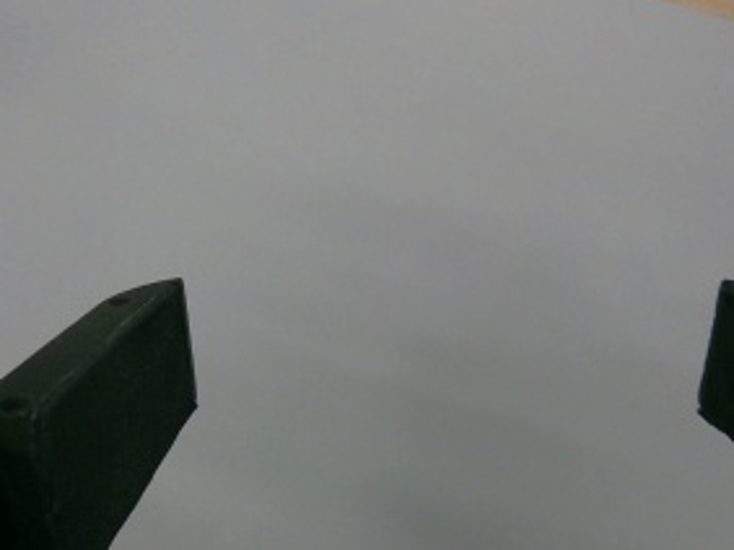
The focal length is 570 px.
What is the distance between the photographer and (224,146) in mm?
217

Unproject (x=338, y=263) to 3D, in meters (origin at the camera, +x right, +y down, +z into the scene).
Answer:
(-0.009, -0.004, 0.190)

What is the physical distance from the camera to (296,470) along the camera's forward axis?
0.150 metres

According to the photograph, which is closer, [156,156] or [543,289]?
[543,289]

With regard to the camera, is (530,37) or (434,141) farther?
(530,37)

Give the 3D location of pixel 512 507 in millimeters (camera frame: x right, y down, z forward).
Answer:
(39, 61, 148)

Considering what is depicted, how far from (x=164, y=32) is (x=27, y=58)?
0.185 ft

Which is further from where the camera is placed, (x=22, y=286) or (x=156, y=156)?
(x=156, y=156)

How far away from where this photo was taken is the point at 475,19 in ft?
0.941

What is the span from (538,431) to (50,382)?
0.432 feet

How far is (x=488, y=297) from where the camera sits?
186 mm

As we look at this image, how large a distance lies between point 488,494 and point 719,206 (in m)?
0.158

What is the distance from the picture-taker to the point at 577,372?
172mm

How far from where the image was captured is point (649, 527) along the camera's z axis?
147 millimetres

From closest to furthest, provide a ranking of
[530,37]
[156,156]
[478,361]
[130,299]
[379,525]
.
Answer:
[130,299] → [379,525] → [478,361] → [156,156] → [530,37]

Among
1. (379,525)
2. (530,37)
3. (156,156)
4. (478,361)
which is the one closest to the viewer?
(379,525)

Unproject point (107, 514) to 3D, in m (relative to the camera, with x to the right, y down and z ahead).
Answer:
(-0.032, 0.030, 0.072)

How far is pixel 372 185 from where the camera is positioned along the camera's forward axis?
0.694ft

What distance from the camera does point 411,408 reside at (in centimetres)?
16.2

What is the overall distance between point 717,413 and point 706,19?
31.2cm

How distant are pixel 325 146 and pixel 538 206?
86mm

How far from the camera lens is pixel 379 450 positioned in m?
0.154
